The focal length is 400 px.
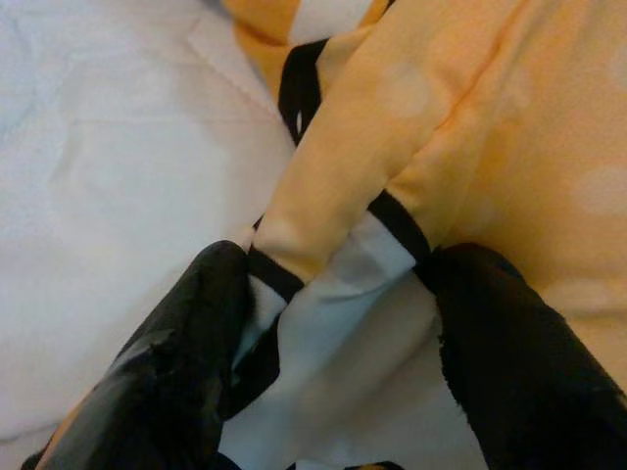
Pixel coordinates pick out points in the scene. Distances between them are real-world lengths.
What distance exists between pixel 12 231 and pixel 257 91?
0.079 metres

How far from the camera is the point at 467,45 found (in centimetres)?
7.6

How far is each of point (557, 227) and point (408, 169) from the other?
3.7 cm

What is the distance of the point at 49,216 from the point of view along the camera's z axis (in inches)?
4.30

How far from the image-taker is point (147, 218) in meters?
0.112

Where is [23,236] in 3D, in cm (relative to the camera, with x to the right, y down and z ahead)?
(-7.8, 0.2, 10.6)

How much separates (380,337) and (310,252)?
31 millimetres

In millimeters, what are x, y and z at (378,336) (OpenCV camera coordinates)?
(16, 26, 96)

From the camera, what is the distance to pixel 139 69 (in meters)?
0.126

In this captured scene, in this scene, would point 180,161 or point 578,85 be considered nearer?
point 578,85

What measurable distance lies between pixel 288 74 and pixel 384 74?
3.7 cm

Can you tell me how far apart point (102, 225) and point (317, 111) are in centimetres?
6.9

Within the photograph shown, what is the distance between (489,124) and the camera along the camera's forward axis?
8.0cm

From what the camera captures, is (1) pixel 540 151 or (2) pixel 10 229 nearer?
(1) pixel 540 151

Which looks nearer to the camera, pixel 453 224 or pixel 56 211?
pixel 453 224

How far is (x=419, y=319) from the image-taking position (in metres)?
0.097

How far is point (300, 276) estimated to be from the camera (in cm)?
8.6

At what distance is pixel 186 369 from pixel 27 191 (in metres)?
0.085

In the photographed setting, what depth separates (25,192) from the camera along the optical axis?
111mm

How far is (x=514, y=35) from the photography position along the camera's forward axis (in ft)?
0.257

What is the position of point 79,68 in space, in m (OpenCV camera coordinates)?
(-0.074, -0.052, 0.126)
